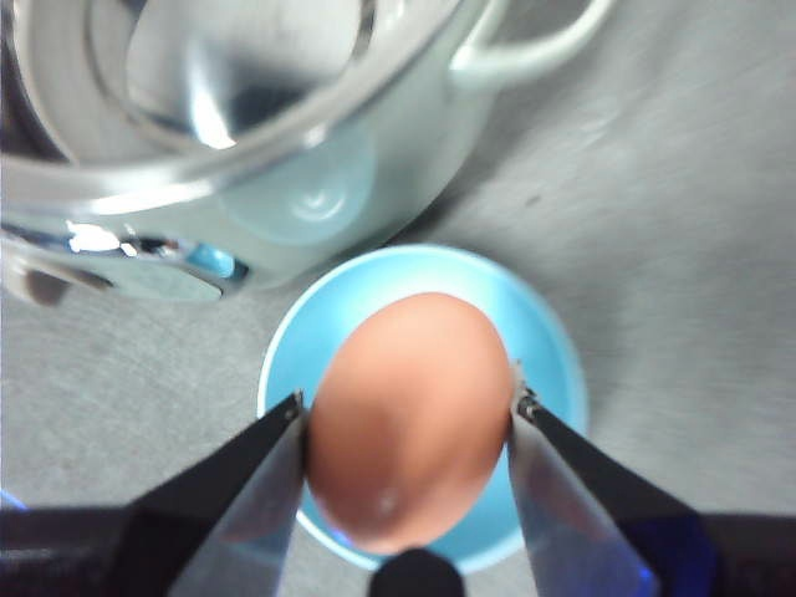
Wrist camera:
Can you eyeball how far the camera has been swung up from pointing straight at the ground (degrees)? 10
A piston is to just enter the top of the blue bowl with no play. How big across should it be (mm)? 114
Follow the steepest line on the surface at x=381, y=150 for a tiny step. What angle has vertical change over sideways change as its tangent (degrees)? 86
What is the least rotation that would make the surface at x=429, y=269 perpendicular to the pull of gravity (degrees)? 70
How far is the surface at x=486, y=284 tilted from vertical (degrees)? 18
